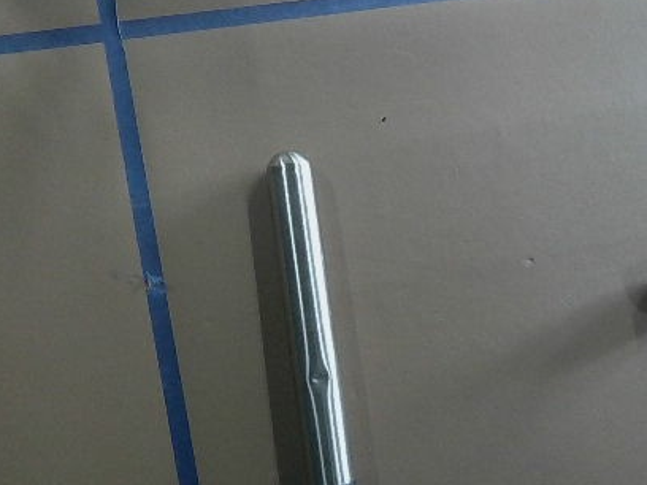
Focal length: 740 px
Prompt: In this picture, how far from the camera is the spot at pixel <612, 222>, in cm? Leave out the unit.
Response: 42.1

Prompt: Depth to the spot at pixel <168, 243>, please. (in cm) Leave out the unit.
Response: 38.8

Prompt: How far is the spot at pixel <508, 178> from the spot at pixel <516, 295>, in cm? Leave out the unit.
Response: 6.6

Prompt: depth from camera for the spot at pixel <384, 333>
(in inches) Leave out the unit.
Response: 15.8

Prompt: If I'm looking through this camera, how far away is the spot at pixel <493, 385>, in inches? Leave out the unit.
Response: 16.0

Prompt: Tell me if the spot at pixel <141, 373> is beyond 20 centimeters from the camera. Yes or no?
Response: Yes

